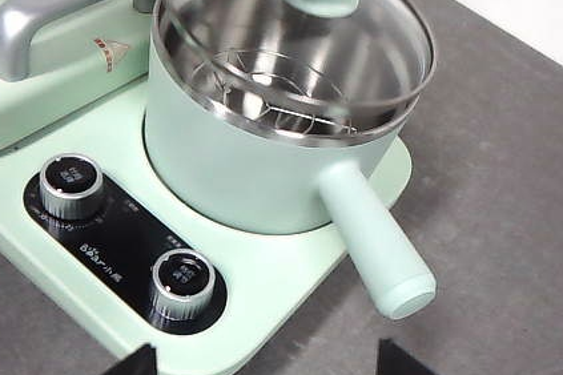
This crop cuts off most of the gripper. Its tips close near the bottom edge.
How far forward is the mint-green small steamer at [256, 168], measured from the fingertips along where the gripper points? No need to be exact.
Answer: 20 cm
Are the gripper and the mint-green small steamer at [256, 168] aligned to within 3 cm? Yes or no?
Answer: yes
